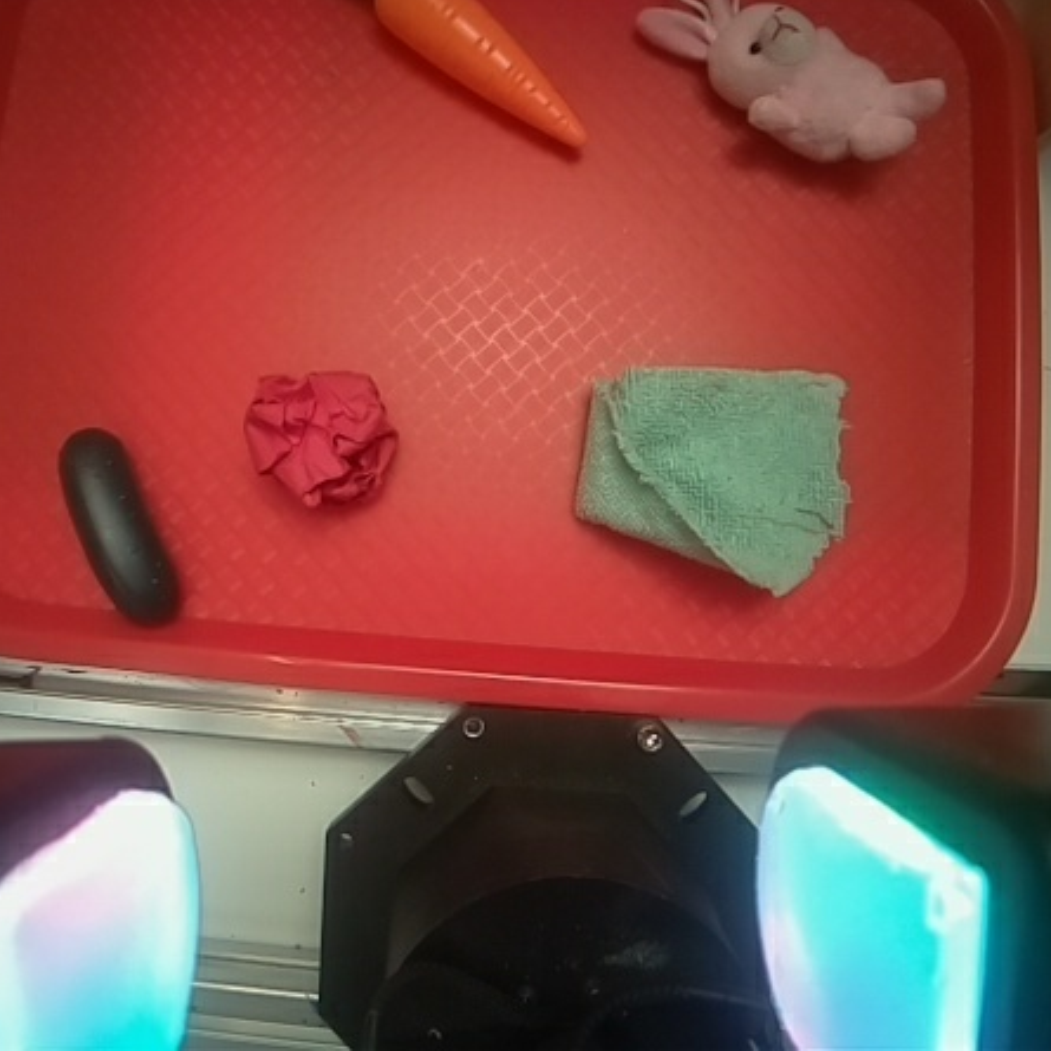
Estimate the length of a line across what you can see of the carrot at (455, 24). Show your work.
Physical size ≈ 2.8 cm
Edge pixels: (421, 58), (477, 3)
Size in pixels = √((477 - 421)² + (58 - 3)²) = 78 px
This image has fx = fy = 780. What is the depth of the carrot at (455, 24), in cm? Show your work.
Depth = focal length × physical size / size in pixels = 780 × 2.8 / 78 = 28.0 cm
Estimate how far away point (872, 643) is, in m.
0.284
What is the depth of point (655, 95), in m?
0.296
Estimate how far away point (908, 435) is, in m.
0.287
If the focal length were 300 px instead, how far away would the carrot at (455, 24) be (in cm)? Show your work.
Depth = focal length × physical size / size in pixels = 300 × 2.8 / 78 = 10.8 cm
